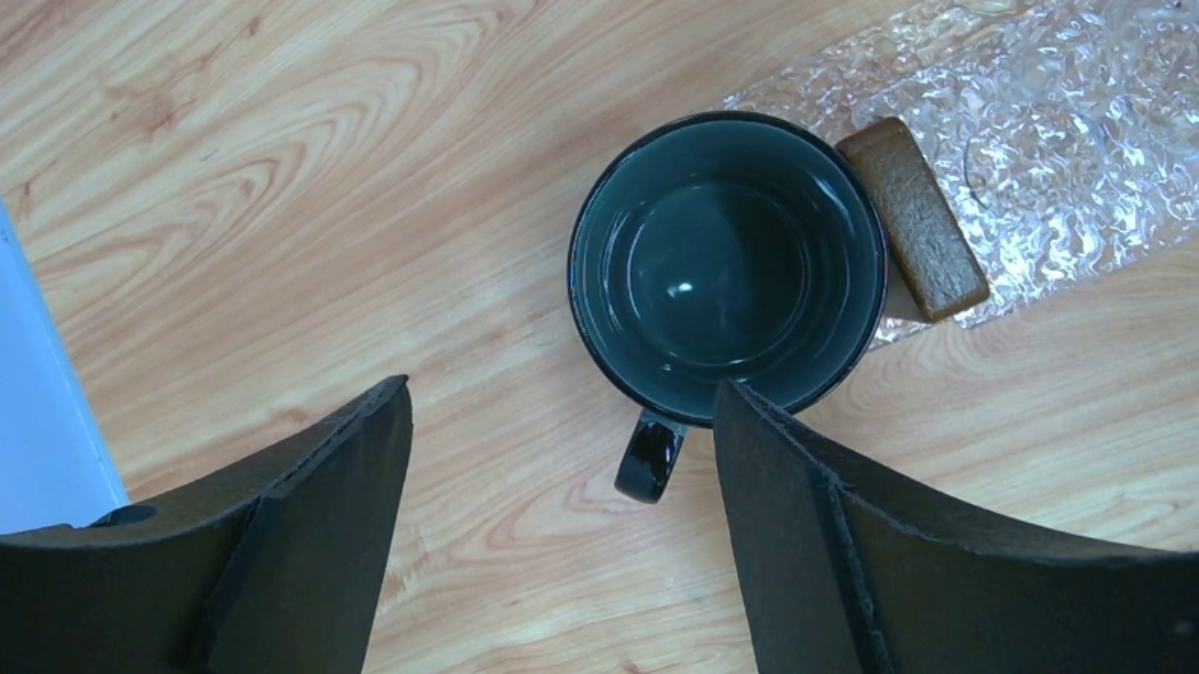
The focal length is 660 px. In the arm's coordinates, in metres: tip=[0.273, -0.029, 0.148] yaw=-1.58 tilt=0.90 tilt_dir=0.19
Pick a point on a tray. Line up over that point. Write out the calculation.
Tray: pixel (1064, 114)
Spot straight below the gripper: (598, 374)
Offset right in the image ≈ 0.159 m
Offset up in the image ≈ 0.093 m
Image right, in the arm's axes = (cos(yaw), sin(yaw)) = (cos(-1.58), sin(-1.58)) = (-0.009, -1.000)
Image up, in the arm's axes = (-sin(yaw), cos(yaw)) = (1.000, -0.009)
Move = offset right × image right + offset up × image up = 0.159 × (-0.009, -1.000) + 0.093 × (1.000, -0.009) = (0.092, -0.160) m
New position = tip + move = (0.273, -0.029) + (0.092, -0.160) = (0.365, -0.189) m
Distance to move = √(0.092² + (-0.160)²) = 0.185 m
Lined up before the move (within 0.02 m)? 0.185 ≥ 0.02, so no
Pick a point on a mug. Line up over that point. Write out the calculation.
Mug: pixel (727, 263)
Spot straight below the gripper: (598, 374)
Offset right in the image ≈ 0.037 m
Offset up in the image ≈ 0.038 m
Image right, in the arm's axes = (cos(yaw), sin(yaw)) = (cos(-1.58), sin(-1.58)) = (-0.009, -1.000)
Image up, in the arm's axes = (-sin(yaw), cos(yaw)) = (1.000, -0.009)
Move = offset right × image right + offset up × image up = 0.037 × (-0.009, -1.000) + 0.038 × (1.000, -0.009) = (0.038, -0.037) m
New position = tip + move = (0.273, -0.029) + (0.038, -0.037) = (0.311, -0.066) m
Distance to move = √(0.038² + (-0.037)²) = 0.053 m
Lined up before the move (within 0.02 m)? 0.053 ≥ 0.02, so no
